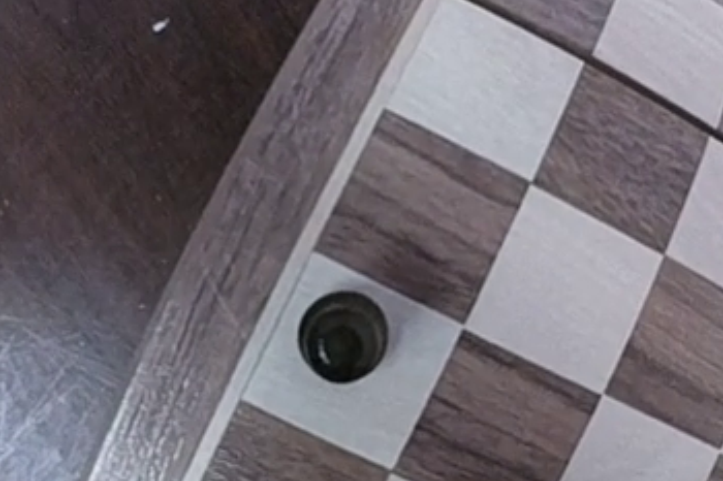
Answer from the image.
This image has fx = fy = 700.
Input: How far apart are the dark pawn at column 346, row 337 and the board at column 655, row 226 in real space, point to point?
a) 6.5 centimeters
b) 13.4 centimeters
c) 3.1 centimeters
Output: a)
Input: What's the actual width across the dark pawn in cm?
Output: 1.6 centimeters
